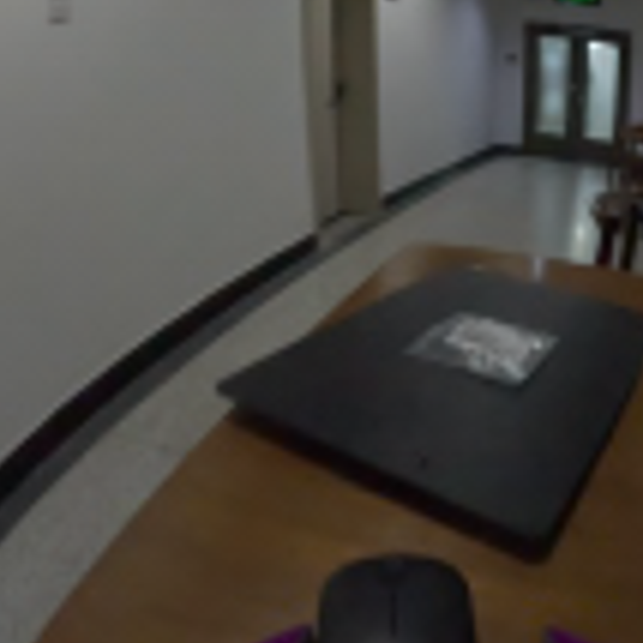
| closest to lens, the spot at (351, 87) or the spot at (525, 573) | the spot at (525, 573) |
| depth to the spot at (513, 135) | 6.47m |
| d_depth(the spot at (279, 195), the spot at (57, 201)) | 1.16m |
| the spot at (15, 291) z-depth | 1.49m |
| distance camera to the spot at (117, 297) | 1.91m |
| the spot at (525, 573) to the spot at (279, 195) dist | 2.68m |
